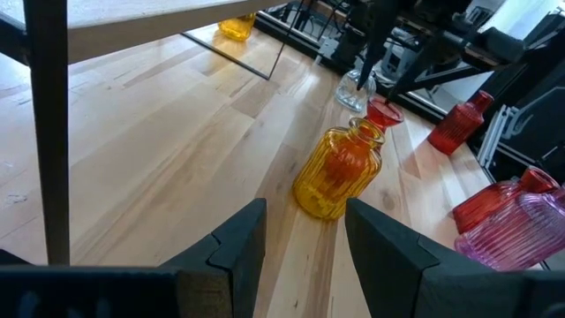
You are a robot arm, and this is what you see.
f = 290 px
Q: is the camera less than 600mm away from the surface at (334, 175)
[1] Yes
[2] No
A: 1
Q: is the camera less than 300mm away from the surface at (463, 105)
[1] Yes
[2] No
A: 2
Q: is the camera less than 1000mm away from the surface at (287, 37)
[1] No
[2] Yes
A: 2
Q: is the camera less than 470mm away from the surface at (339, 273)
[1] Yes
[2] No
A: 1
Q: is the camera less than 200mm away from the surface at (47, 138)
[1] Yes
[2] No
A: 1
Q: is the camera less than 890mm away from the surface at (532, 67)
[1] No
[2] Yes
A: 2
